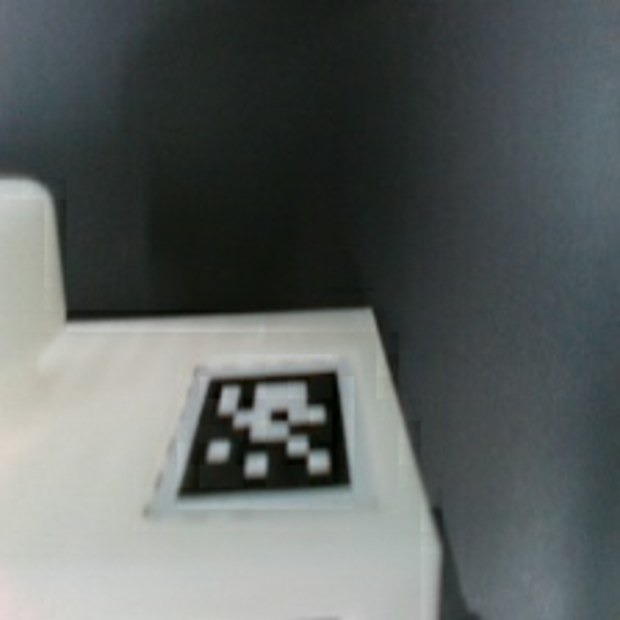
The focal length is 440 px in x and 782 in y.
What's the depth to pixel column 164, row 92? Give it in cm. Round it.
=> approximately 8 cm
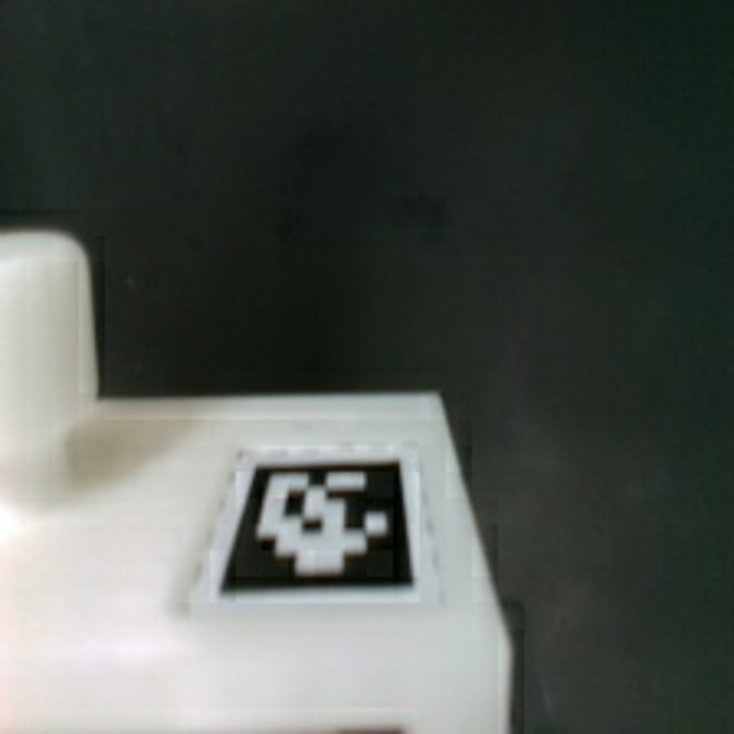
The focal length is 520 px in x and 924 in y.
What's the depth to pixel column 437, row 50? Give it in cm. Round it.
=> approximately 12 cm
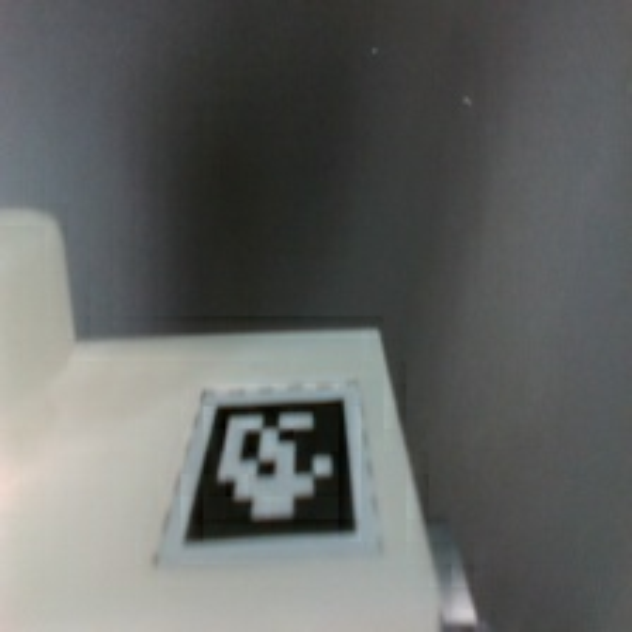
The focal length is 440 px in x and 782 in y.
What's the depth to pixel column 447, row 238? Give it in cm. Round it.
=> approximately 15 cm
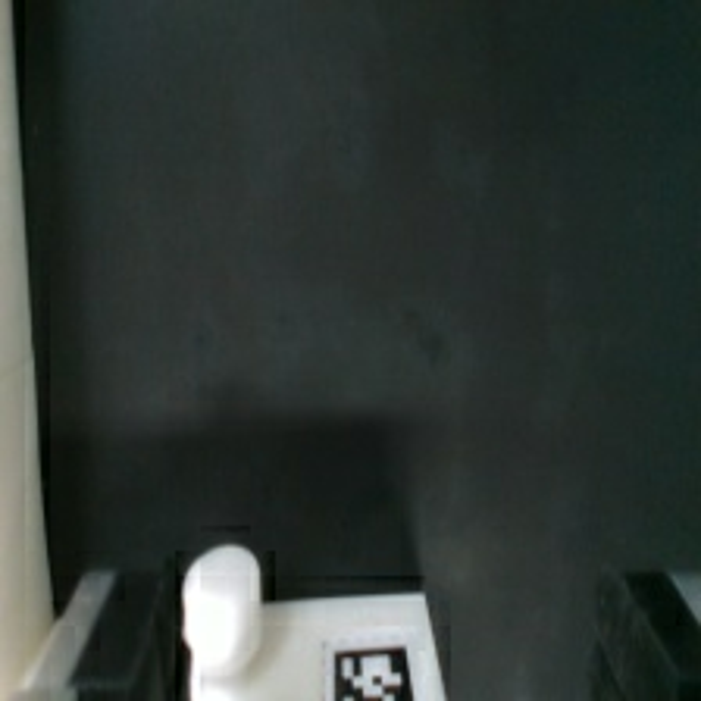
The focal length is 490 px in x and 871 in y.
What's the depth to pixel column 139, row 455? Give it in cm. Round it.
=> approximately 15 cm
